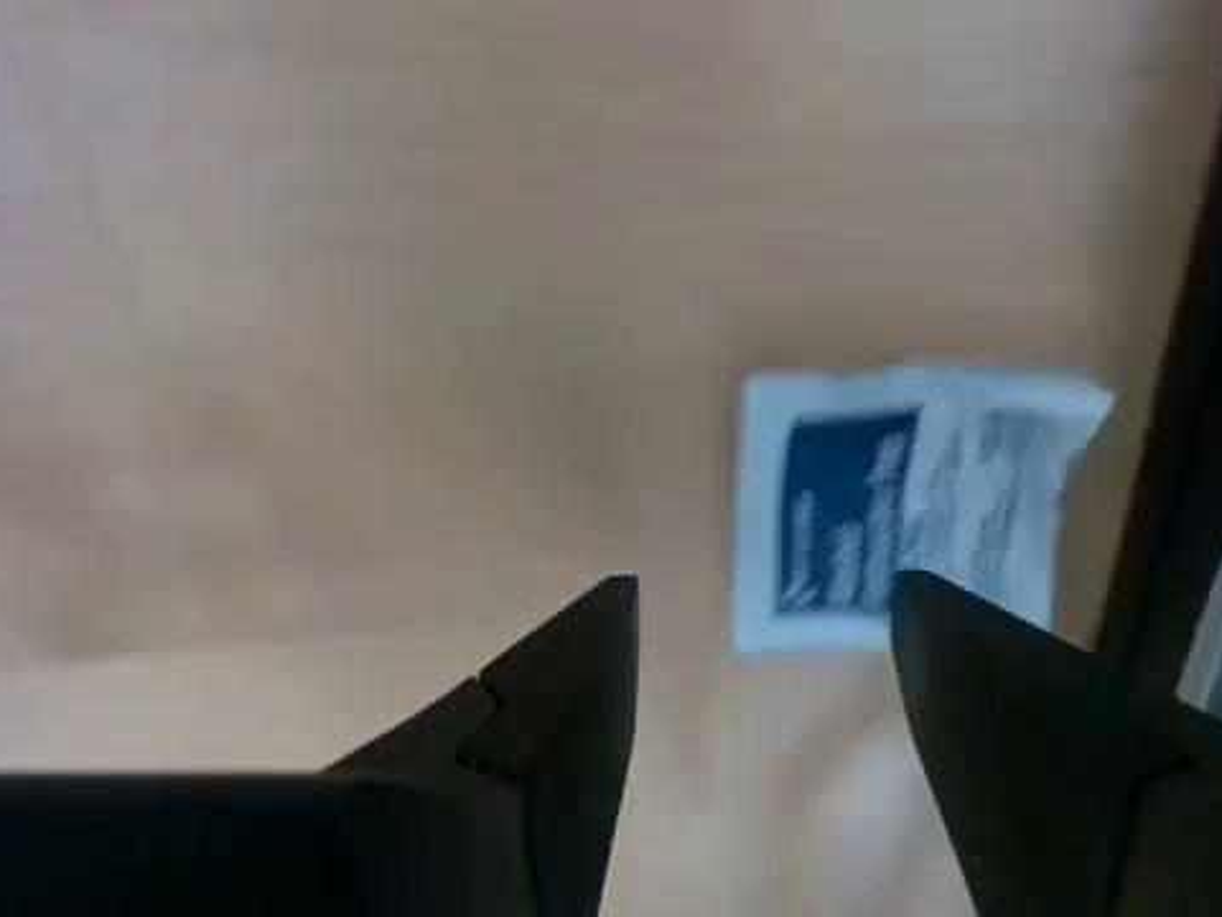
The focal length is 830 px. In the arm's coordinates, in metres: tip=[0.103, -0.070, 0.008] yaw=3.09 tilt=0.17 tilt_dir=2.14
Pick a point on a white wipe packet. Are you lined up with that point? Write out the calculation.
White wipe packet: pixel (910, 459)
Where the gripper would land: (738, 522)
Gap right in the image ~ 0.026 m
Gap up in the image ~ 0.009 m
Image right, in the arm's axes = (cos(yaw), sin(yaw)) = (cos(3.09), sin(3.09)) = (-0.999, 0.052)
Image up, in the arm's axes = (-sin(yaw), cos(yaw)) = (-0.052, -0.999)
Move = gap right * image right + gap up * image up = 0.026 * (-0.999, 0.052) + 0.009 * (-0.052, -0.999) = (-0.026, -0.008) m
Target = tip + move = (0.103, -0.070) + (-0.026, -0.008) = (0.077, -0.078) m
Length of the move = sqrt((-0.026)**2 + (-0.008)**2) = 0.027 m
Lined up (within 0.02 m)? 0.027 >= 0.02, so no
